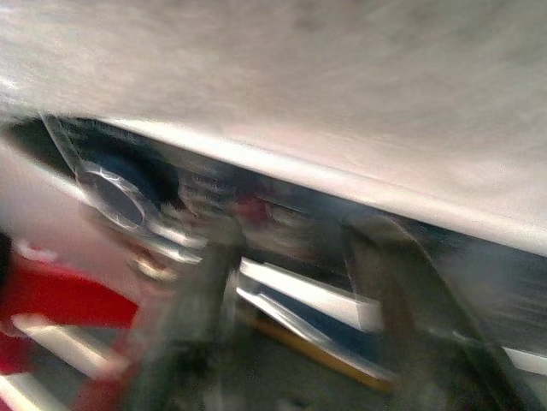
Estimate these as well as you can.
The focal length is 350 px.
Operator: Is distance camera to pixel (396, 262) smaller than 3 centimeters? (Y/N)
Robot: N
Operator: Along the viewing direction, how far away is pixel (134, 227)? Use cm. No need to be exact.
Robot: Roughly 24 centimeters
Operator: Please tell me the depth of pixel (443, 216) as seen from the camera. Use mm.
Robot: Roughly 133 millimeters
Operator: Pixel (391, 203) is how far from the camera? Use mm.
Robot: Roughly 138 millimeters
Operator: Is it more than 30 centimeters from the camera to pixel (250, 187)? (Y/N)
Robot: N
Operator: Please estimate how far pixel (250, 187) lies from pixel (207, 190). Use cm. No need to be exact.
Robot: Roughly 3 centimeters
